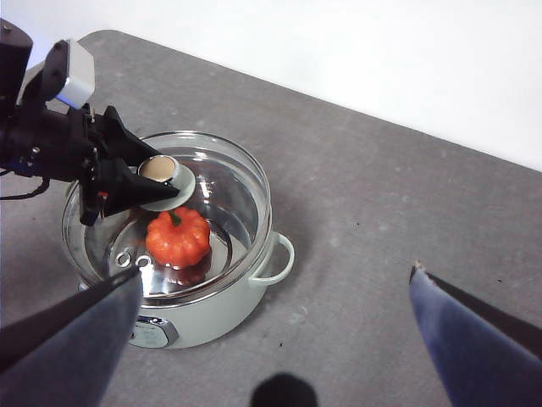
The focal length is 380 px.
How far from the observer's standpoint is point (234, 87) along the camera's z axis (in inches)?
33.47

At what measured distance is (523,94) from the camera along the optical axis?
66.2 centimetres

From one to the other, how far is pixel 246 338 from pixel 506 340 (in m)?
0.454

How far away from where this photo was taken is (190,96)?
821mm

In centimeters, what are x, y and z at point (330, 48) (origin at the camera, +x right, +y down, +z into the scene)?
(10.6, -30.7, 76.5)

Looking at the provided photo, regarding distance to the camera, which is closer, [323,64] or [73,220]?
[73,220]

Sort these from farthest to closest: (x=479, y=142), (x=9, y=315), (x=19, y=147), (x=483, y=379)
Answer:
(x=479, y=142), (x=9, y=315), (x=19, y=147), (x=483, y=379)

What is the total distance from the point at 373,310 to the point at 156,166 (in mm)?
352

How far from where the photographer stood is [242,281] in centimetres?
41.9

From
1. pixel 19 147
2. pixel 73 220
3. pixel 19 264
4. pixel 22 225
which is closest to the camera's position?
pixel 19 147

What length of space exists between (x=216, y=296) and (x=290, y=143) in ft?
1.366

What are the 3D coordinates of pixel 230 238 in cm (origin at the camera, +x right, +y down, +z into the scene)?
(-6.9, 5.3, 55.9)

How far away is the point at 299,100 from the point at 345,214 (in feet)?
1.046

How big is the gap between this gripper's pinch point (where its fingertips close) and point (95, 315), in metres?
0.059

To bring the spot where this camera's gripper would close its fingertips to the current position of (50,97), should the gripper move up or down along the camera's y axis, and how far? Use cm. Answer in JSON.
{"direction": "up", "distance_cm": 11.5}

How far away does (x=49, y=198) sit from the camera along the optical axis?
62.7 centimetres

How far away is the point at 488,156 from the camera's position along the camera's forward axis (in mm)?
760

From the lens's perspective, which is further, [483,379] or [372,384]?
[372,384]

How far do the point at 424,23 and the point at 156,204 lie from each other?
545mm

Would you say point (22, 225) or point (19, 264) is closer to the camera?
point (19, 264)

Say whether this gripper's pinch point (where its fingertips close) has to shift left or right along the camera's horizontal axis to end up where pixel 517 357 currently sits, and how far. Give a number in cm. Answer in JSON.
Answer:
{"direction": "right", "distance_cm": 5.1}

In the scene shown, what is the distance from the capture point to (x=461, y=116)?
741 millimetres

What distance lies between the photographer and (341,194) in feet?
2.211

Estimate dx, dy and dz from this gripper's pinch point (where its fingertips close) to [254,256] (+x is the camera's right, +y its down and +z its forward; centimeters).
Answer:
(-2.6, 3.5, 29.4)

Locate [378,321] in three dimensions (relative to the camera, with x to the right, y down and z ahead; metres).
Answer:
(0.140, 0.166, 0.530)

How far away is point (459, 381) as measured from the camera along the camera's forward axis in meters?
0.102

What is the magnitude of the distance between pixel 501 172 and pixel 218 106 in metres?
0.574
